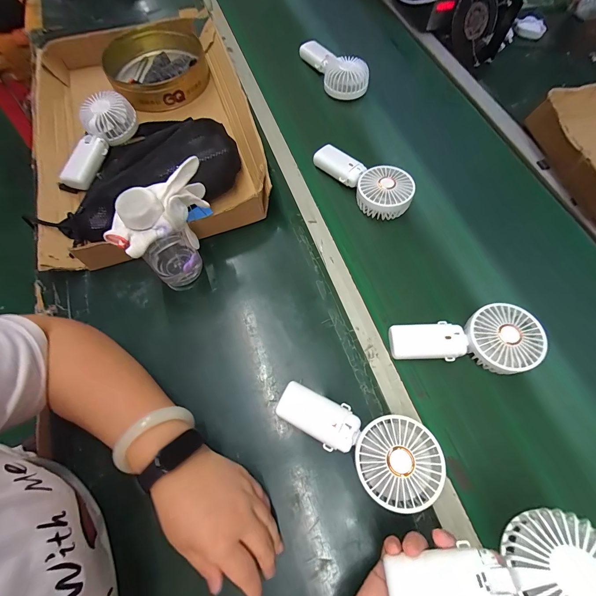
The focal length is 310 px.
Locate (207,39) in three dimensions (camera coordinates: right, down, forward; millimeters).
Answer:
(-188, -535, 636)

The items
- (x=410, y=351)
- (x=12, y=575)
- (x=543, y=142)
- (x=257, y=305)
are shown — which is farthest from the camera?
(x=543, y=142)

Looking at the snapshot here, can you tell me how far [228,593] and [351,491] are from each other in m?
0.16

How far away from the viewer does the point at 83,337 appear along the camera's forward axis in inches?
13.19

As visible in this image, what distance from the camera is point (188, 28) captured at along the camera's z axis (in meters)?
0.63

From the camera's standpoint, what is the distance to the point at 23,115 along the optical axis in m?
1.10

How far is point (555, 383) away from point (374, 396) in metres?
0.28

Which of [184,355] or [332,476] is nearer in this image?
[332,476]

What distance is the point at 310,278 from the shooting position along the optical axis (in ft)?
1.48

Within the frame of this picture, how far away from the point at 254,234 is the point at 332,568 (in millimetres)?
430

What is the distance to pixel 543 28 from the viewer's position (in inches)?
28.44

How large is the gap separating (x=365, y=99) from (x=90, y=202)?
0.53 m

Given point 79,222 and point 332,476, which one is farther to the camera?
point 79,222

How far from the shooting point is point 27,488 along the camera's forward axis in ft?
0.72

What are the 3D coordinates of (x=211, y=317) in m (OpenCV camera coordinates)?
(-0.121, 0.027, 0.431)

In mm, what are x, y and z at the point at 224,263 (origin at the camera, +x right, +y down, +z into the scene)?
(-113, -53, 469)

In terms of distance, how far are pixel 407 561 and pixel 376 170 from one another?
0.50m

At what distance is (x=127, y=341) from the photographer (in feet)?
1.35

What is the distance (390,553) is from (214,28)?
0.91 m

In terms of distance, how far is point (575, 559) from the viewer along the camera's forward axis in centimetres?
23.2

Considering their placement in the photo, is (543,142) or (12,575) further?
(543,142)

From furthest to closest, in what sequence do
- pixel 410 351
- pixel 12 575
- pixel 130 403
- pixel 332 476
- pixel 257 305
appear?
pixel 257 305 > pixel 410 351 > pixel 332 476 > pixel 130 403 > pixel 12 575

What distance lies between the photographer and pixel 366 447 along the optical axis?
0.33m
